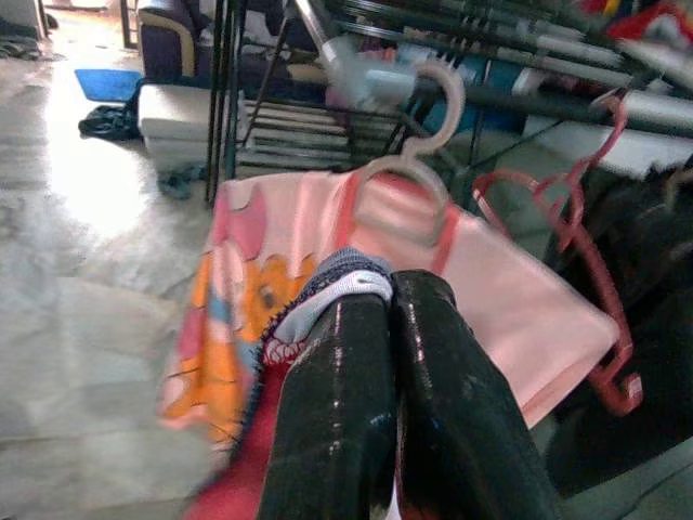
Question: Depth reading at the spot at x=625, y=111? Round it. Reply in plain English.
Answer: It's roughly 40 cm from the lens.

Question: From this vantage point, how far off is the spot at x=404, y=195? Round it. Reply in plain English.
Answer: That's 38 cm.

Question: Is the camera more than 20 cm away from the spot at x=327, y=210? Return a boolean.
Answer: True

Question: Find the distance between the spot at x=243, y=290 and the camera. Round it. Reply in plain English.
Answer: That's 50 cm.

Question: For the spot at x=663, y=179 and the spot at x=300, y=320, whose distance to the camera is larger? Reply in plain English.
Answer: The spot at x=663, y=179 is further.

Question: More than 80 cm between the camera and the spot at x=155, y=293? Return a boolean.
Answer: True

